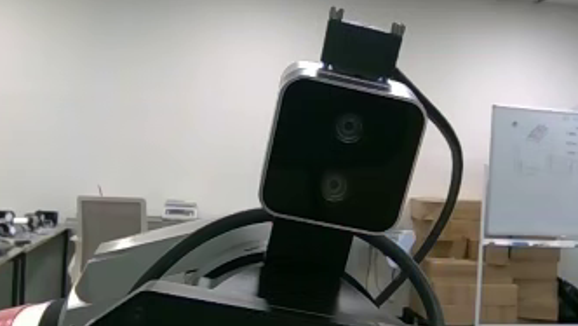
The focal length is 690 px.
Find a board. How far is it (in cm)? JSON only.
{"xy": [538, 173], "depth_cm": 488.8}
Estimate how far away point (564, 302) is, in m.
5.656
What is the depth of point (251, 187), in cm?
533.9
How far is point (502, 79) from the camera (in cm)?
593.0
